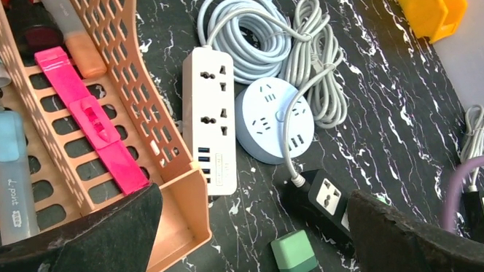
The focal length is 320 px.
Question: If the green cube at (293,251) got shoved away from the white adapter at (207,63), would it move to the right from the camera's view?
Answer: yes

Question: If you packed items into a bag while scanning the picture left to right, would the green cube at (293,251) go in after the white adapter?
Answer: yes

Question: If this image were a map with north pointing down, which of the white adapter or the green cube at (293,251) would lie further north?
Answer: the green cube

